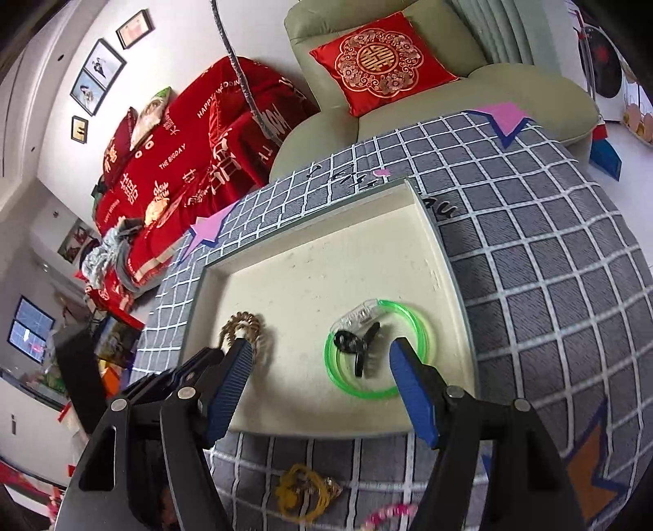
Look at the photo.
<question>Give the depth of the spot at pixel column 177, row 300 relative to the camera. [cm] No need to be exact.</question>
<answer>40cm</answer>
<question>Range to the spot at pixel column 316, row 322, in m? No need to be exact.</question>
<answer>0.22m</answer>
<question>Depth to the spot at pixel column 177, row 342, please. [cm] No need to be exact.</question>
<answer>33cm</answer>
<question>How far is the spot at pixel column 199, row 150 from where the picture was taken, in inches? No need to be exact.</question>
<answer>51in</answer>
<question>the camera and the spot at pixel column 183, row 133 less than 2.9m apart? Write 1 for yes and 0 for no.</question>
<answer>1</answer>
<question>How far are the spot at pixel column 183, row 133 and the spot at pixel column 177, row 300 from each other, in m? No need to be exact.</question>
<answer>1.41m</answer>
